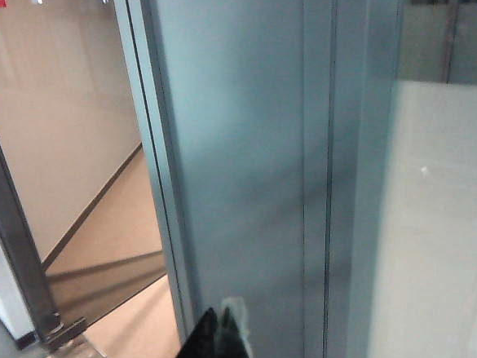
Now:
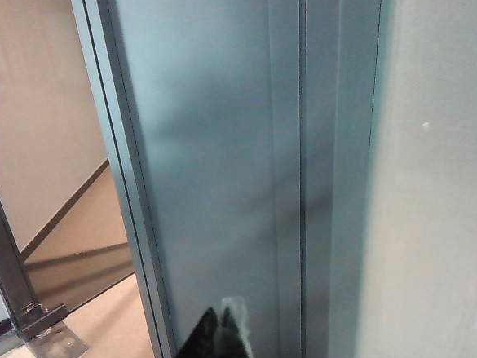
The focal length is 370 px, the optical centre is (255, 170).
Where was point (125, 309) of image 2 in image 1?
[142, 321]
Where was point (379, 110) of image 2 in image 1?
[389, 220]
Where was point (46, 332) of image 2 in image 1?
[67, 344]
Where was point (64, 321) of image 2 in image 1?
[84, 334]
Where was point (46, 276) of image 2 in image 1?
[66, 288]
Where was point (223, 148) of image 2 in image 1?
[262, 228]
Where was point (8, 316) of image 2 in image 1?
[33, 328]
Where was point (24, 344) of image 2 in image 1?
[48, 356]
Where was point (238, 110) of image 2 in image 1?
[276, 204]
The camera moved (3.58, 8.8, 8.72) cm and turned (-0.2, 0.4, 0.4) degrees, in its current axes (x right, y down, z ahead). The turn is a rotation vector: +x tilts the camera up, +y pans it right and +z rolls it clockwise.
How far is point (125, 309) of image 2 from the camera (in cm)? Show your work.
Same point in image 1: (142, 321)
Lens distortion: small
Without the rotation = (142, 321) rotated by (0.2, -0.4, -0.4) degrees = (140, 321)
Disparity in x = 140 - 125 = 15 px
Pixels from centre = 140 - 255 = -115 px
Depth = (focal length * move right - pixels from centre * move ahead) / disparity = (370 * 3.58 - (-115) * 8.72) / 15 = (1324.6 - (-1002.8)) / 15 = 2327.4 / 15 = 155.2 cm
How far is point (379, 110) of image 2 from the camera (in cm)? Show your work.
Same point in image 1: (389, 220)
Lens distortion: small
Without the rotation = (389, 220) rotated by (0.2, -0.4, -0.4) degrees = (386, 218)
Disparity in y = 218 - 110 = 108 px
Pixels from centre = 218 - 170 = 48 px
Depth = (focal length * move down - pixels from centre * move ahead) / disparity = (370 * 8.8 - 48 * 8.72) / 108 = (3256 - 418.56) / 108 = 2837.44 / 108 = 26.3 cm
